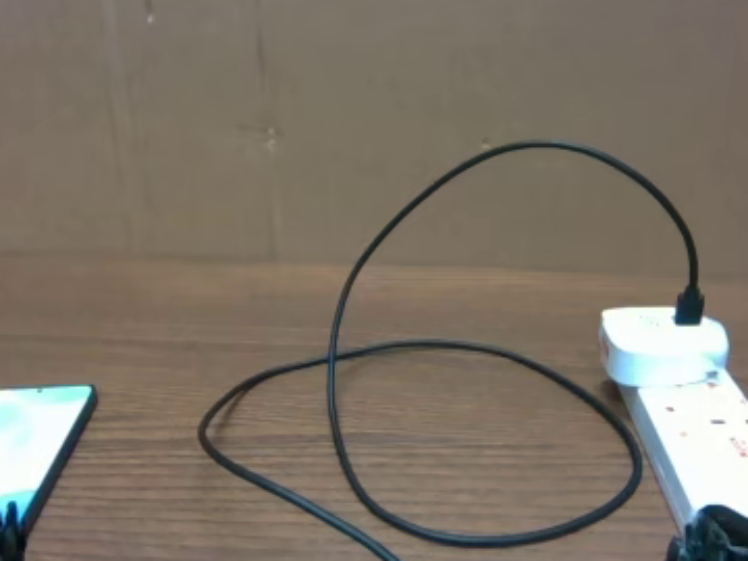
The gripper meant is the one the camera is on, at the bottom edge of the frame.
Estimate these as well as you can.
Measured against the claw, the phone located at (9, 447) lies left.
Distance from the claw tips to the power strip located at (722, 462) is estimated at 12.1 inches.
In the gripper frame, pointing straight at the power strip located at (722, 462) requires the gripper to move down.
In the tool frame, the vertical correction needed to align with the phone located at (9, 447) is 6.9 inches down.
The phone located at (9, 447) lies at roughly 15.4 inches from the camera.
